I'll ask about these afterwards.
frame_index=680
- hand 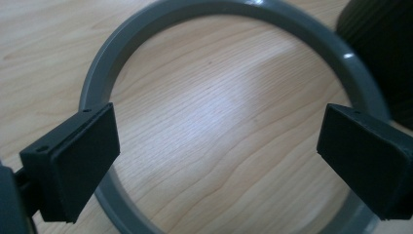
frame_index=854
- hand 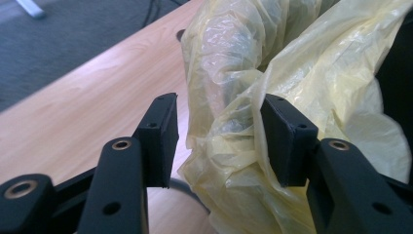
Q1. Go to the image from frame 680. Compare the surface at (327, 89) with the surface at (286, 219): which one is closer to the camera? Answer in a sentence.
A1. Between the surface at (327, 89) and the surface at (286, 219), the one closer to the camera is the surface at (286, 219).

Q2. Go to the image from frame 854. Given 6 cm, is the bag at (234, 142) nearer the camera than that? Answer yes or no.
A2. no

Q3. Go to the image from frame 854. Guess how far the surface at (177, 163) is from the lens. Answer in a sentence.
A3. Relative to the camera, the surface at (177, 163) sits at a depth of 36.8 cm.

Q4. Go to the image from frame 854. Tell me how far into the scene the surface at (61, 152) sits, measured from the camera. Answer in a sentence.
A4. The photo places the surface at (61, 152) at a depth of 34.7 cm.

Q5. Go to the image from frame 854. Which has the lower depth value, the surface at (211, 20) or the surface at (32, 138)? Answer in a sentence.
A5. Between the surface at (211, 20) and the surface at (32, 138), the one that comes first in depth is the surface at (211, 20).

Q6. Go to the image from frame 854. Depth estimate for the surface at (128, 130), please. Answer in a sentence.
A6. In camera coordinates, the surface at (128, 130) has a depth of 38.2 cm.

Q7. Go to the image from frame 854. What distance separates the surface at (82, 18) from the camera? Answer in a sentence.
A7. The surface at (82, 18) has a depth from the camera of 130.6 cm.

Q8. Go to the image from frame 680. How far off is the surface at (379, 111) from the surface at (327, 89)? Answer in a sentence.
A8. Between the surface at (327, 89) and the surface at (379, 111), the distance is 4.7 cm.

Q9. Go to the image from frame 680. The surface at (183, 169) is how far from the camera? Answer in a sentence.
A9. Looking through the camera, the surface at (183, 169) is about 16.8 cm away.

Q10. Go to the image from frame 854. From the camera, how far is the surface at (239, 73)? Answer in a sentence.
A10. Relative to the camera, the surface at (239, 73) sits at a depth of 13.7 cm.

